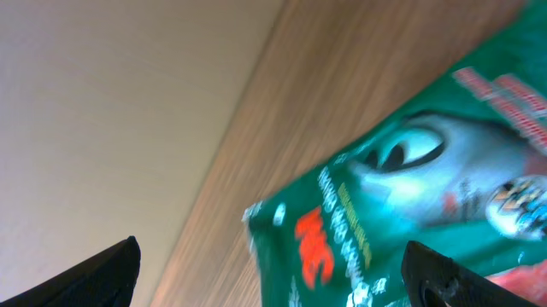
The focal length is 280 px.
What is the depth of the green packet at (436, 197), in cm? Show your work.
Physical size ~ 12.2 cm
Edge pixels: (382, 123), (491, 273)
Apparent size = sqrt((491 - 382)**2 + (273 - 123)**2) = 185 px
Depth = focal length * physical size / apparent size = 280 * 12.2 / 185 = 18.5 cm
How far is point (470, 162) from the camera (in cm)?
16.7
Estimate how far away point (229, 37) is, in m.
0.339
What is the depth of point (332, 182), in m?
0.243
